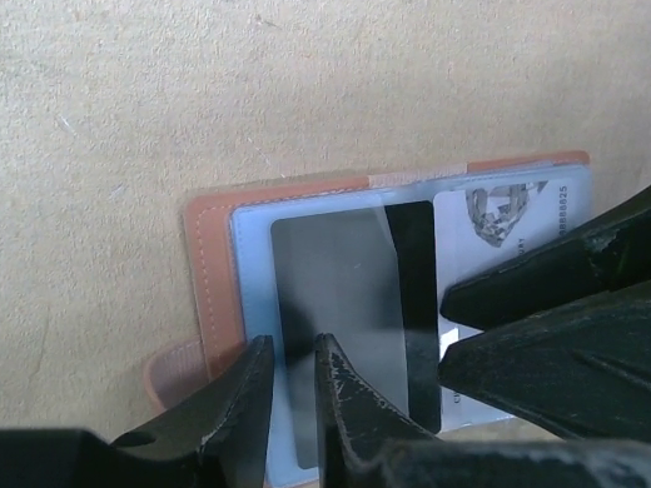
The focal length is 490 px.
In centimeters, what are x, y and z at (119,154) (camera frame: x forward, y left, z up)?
(13.1, 5.6, 2.4)

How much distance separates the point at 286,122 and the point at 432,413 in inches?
4.40

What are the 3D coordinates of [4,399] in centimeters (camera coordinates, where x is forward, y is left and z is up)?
(12.8, 8.7, -4.2)

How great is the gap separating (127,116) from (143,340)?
6.3cm

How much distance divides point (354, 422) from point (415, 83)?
12.2 centimetres

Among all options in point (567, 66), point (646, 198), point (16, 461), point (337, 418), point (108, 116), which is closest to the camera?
point (16, 461)

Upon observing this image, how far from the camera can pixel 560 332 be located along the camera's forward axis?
12.1cm

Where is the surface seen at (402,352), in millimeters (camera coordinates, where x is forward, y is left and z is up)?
(162, -26, -36)

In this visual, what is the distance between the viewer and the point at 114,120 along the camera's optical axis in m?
0.130

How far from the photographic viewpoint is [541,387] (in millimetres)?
127

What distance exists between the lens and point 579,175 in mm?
184

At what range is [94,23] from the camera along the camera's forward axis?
12.5cm

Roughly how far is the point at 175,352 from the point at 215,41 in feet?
0.297

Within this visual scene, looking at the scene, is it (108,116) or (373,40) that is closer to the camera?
(108,116)

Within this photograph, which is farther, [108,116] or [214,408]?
[108,116]

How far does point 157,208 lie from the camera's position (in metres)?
0.137

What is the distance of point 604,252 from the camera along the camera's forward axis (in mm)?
153

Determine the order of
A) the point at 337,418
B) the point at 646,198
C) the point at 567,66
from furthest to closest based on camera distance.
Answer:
the point at 567,66
the point at 646,198
the point at 337,418

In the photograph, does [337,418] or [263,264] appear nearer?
[337,418]

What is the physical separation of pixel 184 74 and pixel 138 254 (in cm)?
5.2

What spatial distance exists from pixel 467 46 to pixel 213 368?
5.42 inches

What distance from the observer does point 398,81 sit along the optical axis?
0.533 feet

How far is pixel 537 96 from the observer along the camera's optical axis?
0.187 meters
